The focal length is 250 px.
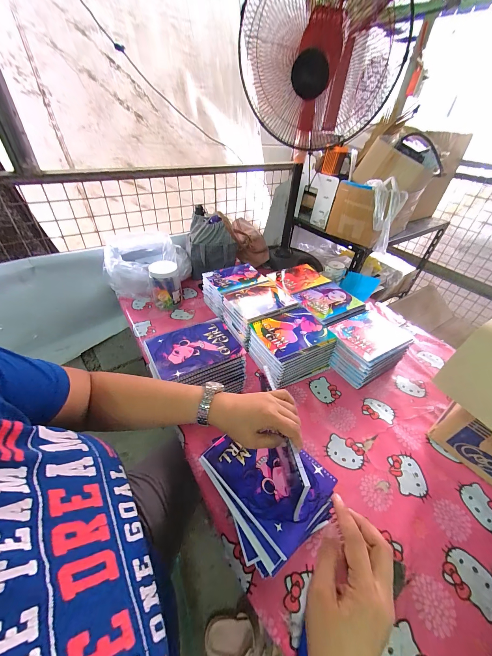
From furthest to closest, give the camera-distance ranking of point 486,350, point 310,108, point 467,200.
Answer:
1. point 467,200
2. point 310,108
3. point 486,350

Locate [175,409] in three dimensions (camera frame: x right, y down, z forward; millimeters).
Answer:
(-102, 117, 357)

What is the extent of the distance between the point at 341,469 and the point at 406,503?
0.424ft

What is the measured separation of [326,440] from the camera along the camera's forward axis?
1.909ft

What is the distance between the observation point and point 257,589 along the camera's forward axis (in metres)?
0.393

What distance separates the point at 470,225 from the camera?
1400 mm

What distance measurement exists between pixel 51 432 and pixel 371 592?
34.1cm

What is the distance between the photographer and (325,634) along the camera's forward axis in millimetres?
214

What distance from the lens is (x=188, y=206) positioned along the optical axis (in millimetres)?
1023

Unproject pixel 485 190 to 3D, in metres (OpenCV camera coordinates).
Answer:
(1.235, -0.708, 1.282)

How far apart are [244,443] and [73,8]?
5.833 feet

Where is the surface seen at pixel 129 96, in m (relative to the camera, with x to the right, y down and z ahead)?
(-0.561, -1.113, 1.198)

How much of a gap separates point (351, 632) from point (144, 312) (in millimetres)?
890

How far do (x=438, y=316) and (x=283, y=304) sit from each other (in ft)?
4.025

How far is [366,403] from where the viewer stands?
2.180ft

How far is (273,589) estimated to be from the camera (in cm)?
39.3

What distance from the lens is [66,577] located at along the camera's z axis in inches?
7.36

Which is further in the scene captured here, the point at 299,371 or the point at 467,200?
the point at 467,200

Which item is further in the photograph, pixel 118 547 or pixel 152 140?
pixel 152 140

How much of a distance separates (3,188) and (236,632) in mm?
1532

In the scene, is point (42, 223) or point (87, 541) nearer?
point (87, 541)

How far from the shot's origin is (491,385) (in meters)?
0.428

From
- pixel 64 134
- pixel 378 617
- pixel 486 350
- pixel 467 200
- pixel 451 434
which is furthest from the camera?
pixel 467 200
